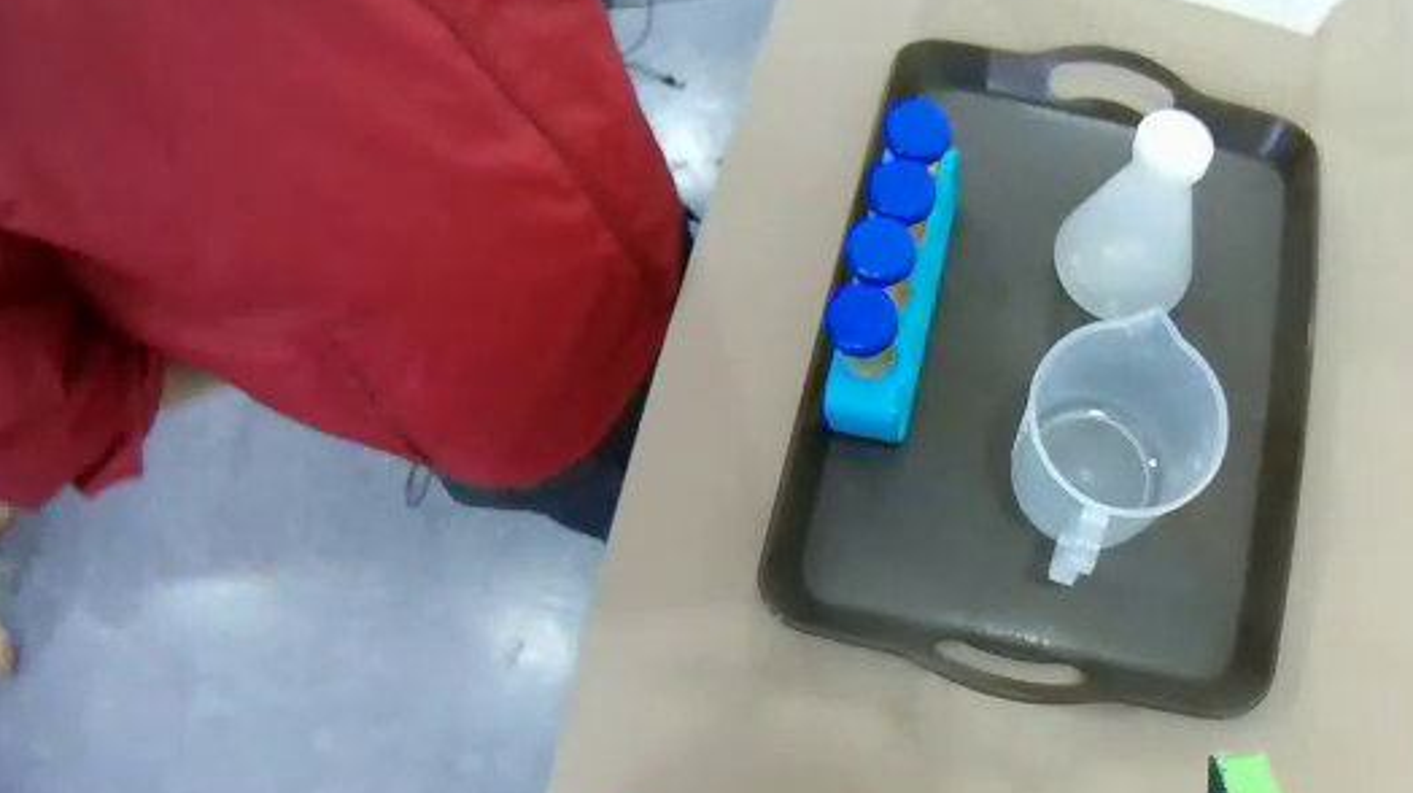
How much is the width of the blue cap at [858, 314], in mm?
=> 34
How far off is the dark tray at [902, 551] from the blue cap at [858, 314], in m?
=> 0.143
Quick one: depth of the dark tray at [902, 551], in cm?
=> 54.7
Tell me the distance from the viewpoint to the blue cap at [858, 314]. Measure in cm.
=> 46.7
